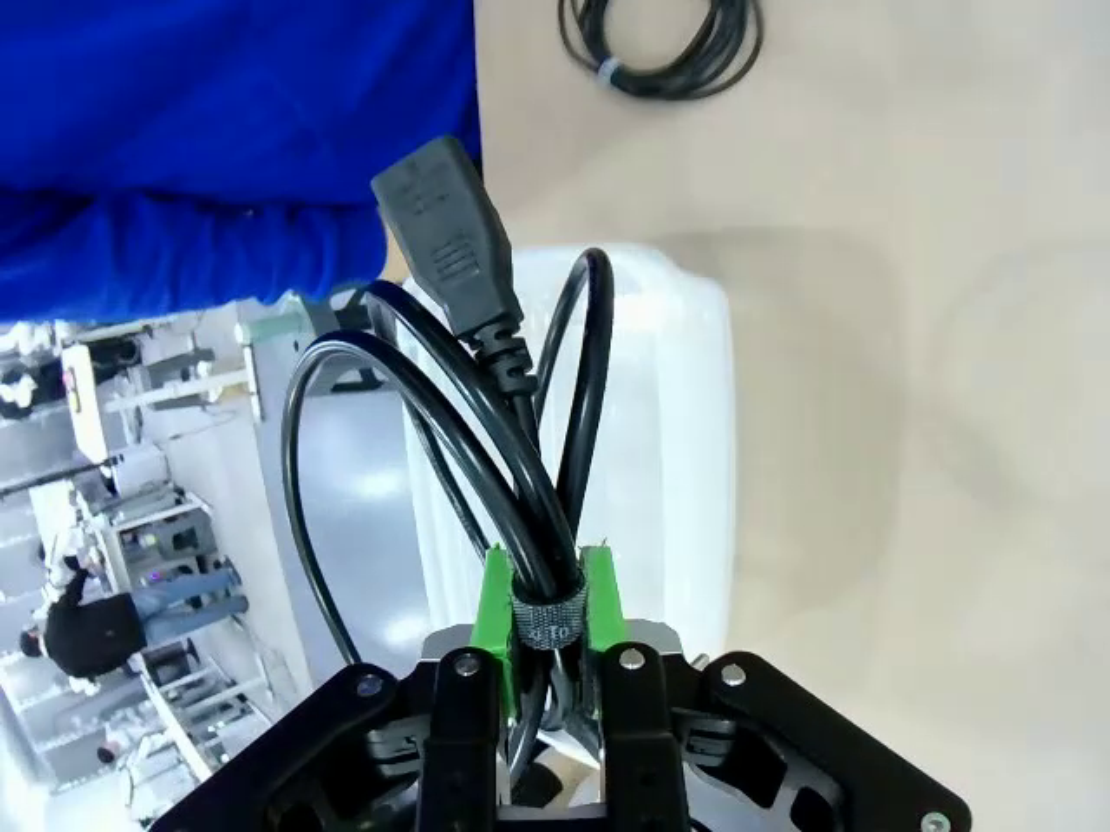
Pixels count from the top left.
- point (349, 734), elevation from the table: 335 mm
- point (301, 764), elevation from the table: 346 mm
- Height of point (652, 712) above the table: 302 mm
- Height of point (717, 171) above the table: 0 mm
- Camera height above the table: 372 mm
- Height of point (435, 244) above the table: 290 mm
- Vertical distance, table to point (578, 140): 0 mm
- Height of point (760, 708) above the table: 289 mm
